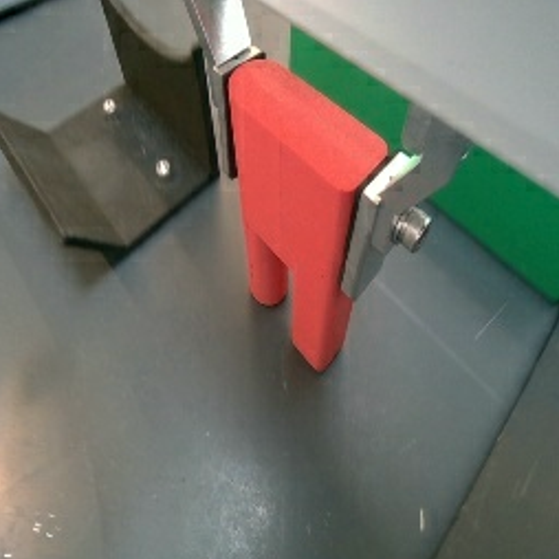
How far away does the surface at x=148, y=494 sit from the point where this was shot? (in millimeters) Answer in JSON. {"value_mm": 161}
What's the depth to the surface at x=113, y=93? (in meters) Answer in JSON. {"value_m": 0.282}
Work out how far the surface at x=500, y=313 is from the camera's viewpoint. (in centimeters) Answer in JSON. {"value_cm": 20.5}
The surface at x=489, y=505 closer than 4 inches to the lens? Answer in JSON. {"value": false}
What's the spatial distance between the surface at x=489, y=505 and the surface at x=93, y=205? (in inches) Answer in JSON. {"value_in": 9.9}
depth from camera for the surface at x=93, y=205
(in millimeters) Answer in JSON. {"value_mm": 225}
